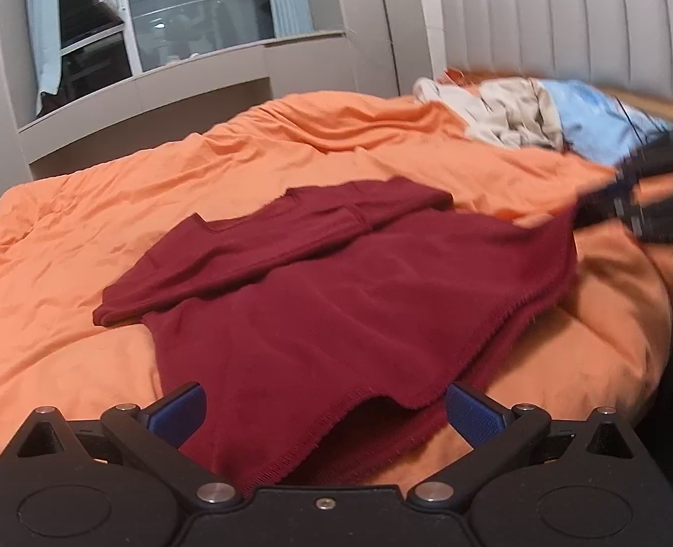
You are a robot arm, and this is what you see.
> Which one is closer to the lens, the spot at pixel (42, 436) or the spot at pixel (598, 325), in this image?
spot at pixel (42, 436)
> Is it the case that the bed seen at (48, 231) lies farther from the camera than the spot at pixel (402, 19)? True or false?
false
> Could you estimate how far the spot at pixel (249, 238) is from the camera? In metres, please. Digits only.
0.489
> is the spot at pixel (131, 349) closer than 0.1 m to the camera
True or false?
false
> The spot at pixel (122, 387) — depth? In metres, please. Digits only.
0.210
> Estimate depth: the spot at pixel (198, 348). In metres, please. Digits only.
0.232
